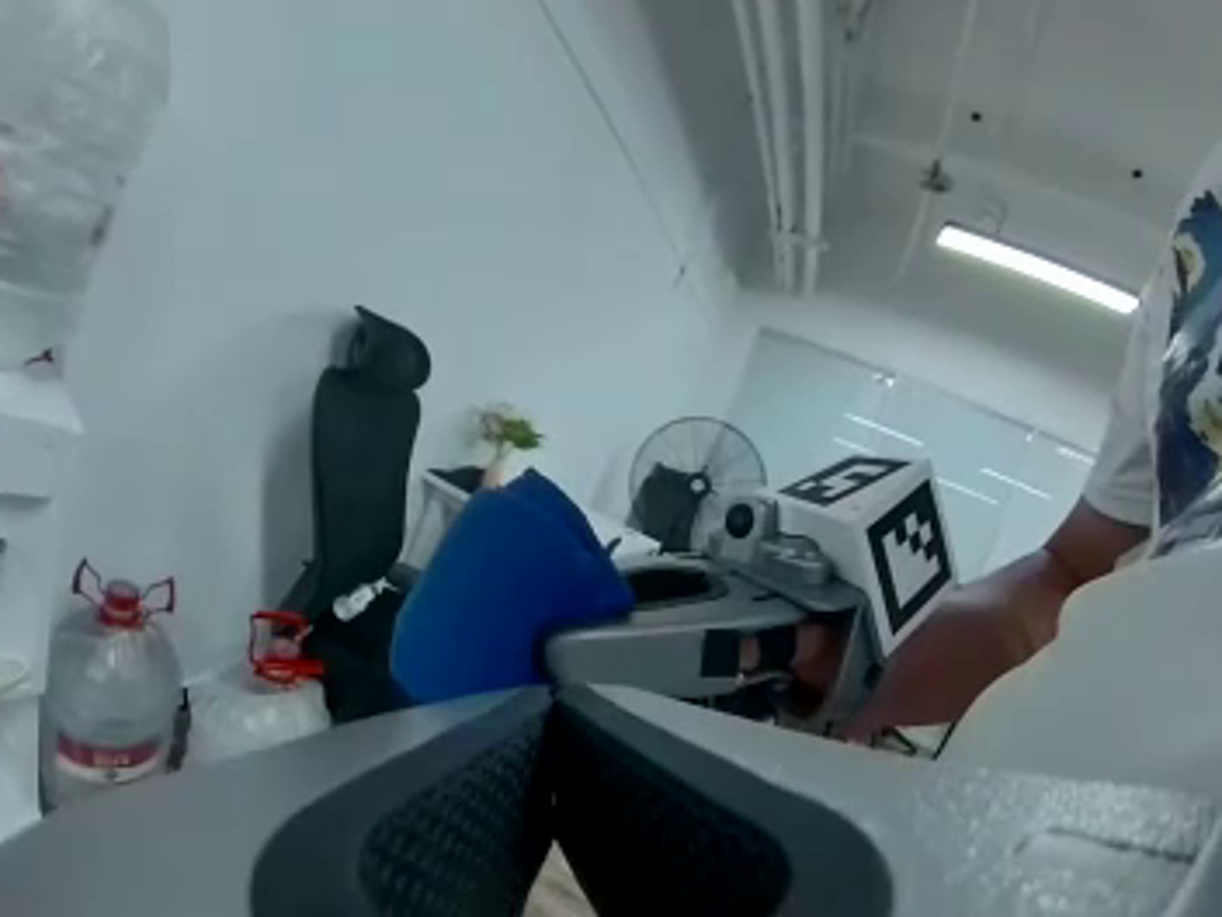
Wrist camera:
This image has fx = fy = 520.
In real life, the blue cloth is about 8.9 cm long.
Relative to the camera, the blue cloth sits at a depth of 18.7 cm.
